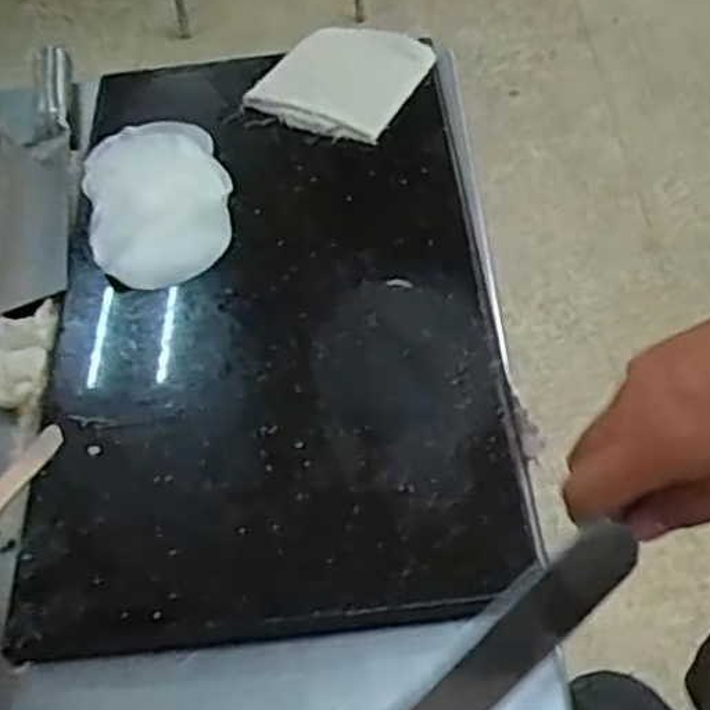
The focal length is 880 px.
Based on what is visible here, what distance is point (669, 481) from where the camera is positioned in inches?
14.66

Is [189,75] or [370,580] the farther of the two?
[189,75]

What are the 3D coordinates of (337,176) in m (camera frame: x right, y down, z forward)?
(-0.014, -0.145, 0.722)

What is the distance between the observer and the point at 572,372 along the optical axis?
1664 millimetres

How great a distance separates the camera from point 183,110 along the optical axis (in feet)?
2.59

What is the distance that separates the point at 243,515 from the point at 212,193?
291 mm

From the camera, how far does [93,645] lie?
504 mm

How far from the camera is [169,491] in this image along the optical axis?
55.2 cm

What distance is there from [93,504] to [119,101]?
0.41m

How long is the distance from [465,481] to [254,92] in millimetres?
431

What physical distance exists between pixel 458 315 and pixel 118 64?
1.98 m

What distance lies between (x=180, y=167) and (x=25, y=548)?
346mm

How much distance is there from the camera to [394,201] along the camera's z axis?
688mm

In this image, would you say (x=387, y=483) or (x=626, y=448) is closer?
(x=626, y=448)

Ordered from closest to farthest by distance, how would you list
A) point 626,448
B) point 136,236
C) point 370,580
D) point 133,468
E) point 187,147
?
1. point 626,448
2. point 370,580
3. point 133,468
4. point 136,236
5. point 187,147

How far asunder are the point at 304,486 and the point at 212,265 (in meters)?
0.21

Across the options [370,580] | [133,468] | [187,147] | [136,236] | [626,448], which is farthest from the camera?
[187,147]

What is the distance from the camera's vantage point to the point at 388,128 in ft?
2.45

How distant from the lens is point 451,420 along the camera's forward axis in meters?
0.56

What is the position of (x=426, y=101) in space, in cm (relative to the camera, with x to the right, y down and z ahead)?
(6.2, -22.1, 77.2)

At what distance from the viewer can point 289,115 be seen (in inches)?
30.30

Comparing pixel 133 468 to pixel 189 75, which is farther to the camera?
pixel 189 75

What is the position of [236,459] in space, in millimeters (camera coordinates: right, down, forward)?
(-75, 67, 561)
